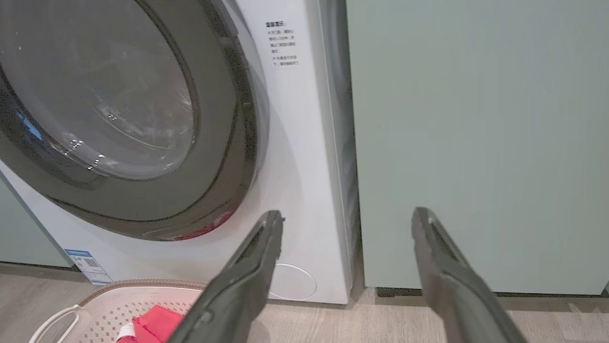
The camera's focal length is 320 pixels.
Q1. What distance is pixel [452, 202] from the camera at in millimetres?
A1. Estimated at 437 mm.

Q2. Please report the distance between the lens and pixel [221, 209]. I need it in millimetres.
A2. Estimated at 467 mm.

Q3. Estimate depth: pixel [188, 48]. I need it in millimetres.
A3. Its depth is about 362 mm.

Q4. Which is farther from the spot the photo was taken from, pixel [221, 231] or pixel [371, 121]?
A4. Pixel [221, 231] is farther.

